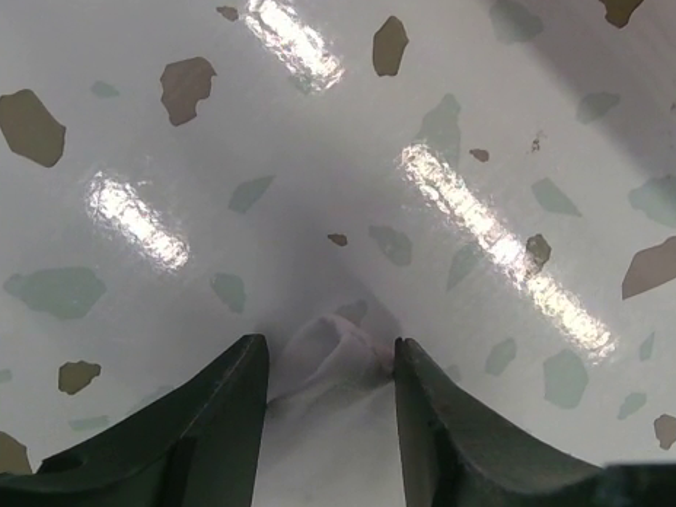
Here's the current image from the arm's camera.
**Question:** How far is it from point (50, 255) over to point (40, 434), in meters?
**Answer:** 0.050 m.

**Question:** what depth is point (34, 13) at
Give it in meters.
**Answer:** 0.135 m.

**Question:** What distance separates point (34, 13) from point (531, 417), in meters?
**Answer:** 0.164 m.

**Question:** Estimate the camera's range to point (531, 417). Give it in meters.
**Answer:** 0.158 m.

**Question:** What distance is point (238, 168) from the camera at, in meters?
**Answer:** 0.143 m.

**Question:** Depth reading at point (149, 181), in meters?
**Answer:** 0.143 m.

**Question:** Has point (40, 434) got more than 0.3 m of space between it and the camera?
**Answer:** Nope.

